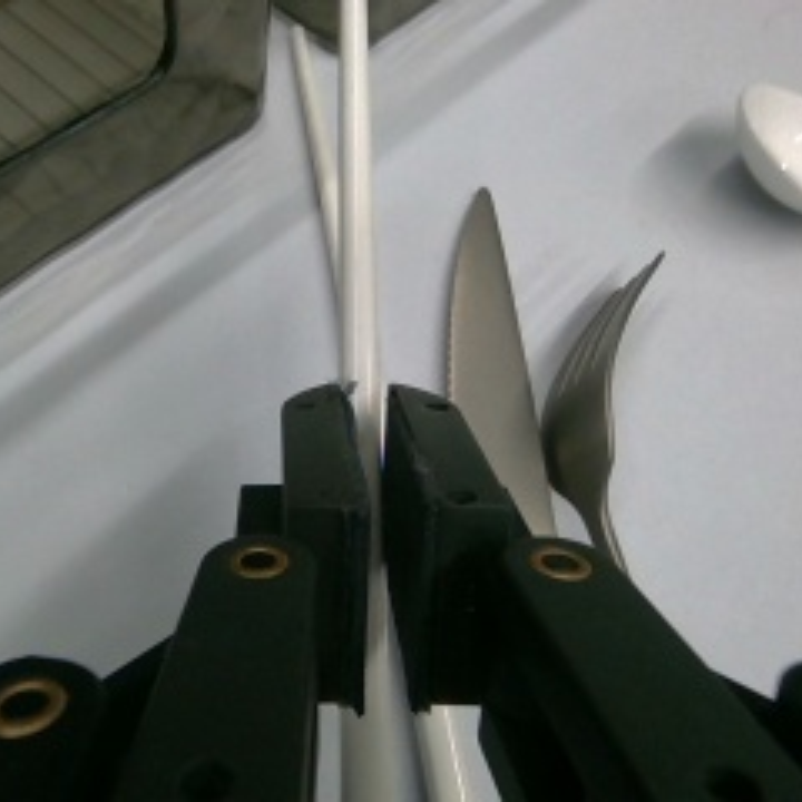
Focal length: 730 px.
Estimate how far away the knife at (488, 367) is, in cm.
16.8
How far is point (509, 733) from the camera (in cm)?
7.1
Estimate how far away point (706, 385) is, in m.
0.17
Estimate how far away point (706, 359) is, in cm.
17.2
